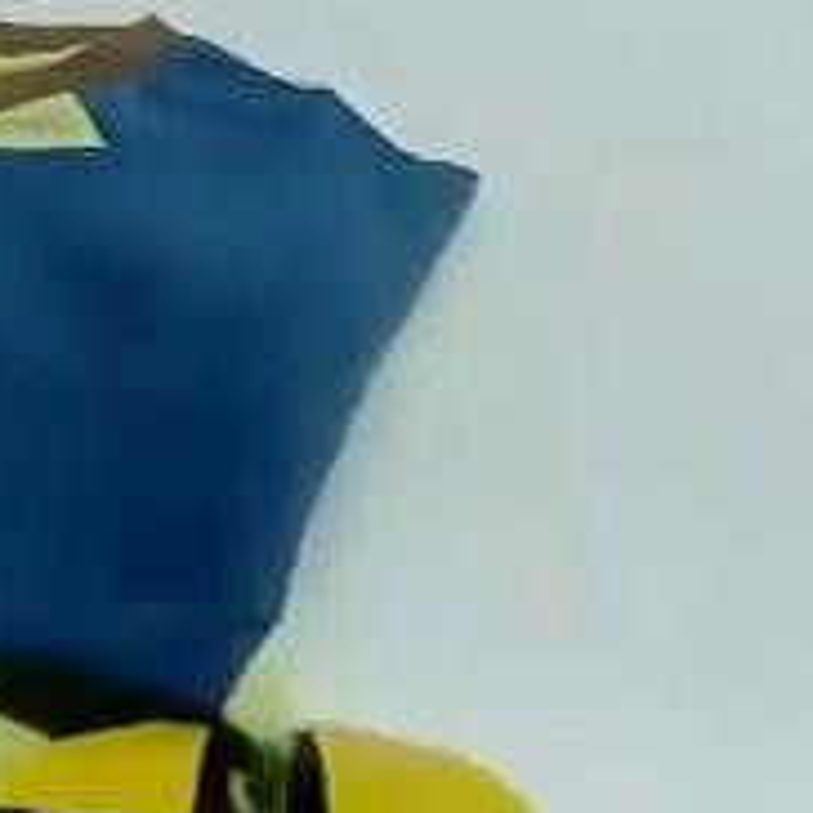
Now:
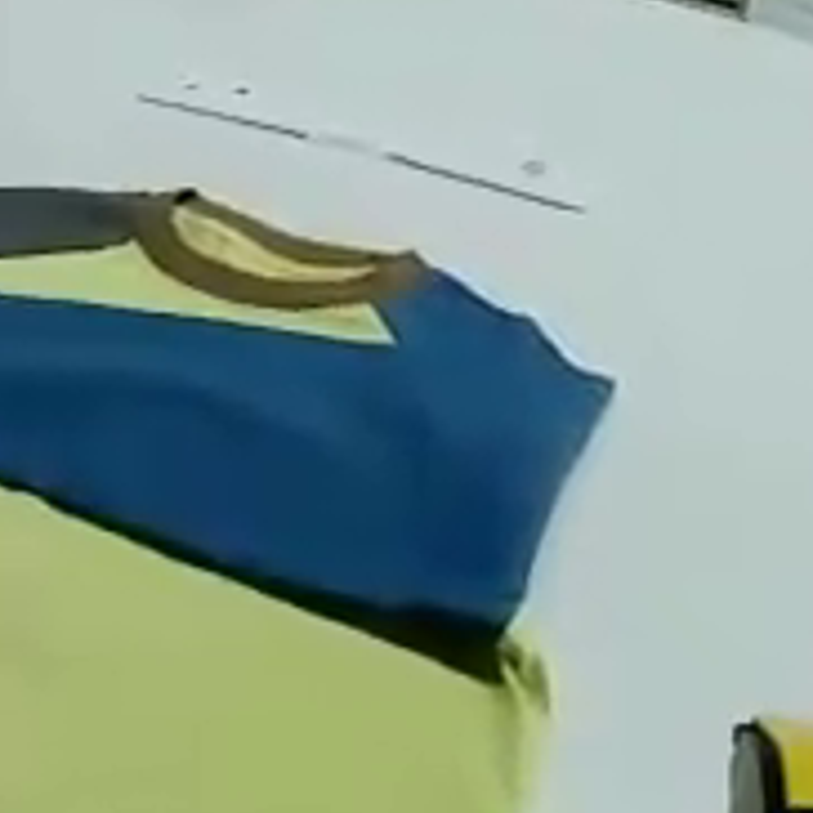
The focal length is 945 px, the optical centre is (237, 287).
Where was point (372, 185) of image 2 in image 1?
out of view
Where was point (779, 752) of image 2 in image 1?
on the gripper
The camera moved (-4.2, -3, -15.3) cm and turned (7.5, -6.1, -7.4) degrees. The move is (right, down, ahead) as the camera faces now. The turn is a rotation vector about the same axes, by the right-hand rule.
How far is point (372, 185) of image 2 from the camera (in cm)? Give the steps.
Match in image 1: out of view, so can't triangulate
Depth by eye ≈ 50.8 cm
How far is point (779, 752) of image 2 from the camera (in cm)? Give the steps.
Match in image 1: it moves with the camera, so can't triangulate
Depth by eye ≈ 8.6 cm
